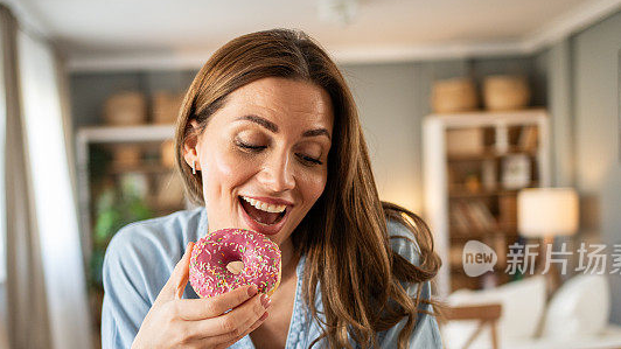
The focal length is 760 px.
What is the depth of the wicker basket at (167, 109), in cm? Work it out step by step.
Opposite edges: (167, 90), (167, 125)
Real span ≈ 29.2 cm
Span in the image = 125 - 90 = 35 px
Depth = focal length * real span / span in the image = 760 * 29.2 / 35 = 634.1 cm
